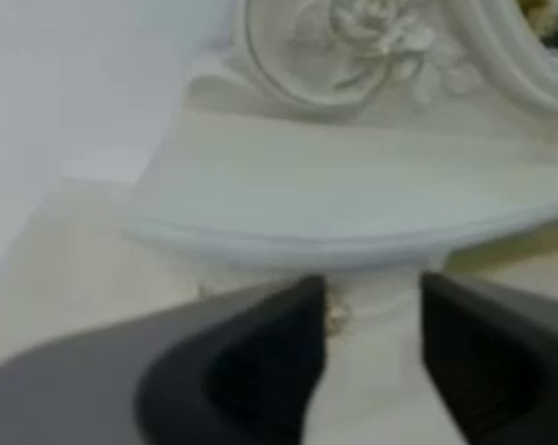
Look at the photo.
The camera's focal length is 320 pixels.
deeper object, the surface at (493, 52) vs the surface at (371, 237):
surface at (493, 52)
depth at the shelf lip near (326, 209) (centimeters):
15.6
sensor-to-surface at (84, 231) distance (centimeters):
25.0
the surface at (358, 118) depth (centimeters):
23.6
the shelf lip near (326, 209) to the surface at (267, 77) dist (centimeters):
10.8
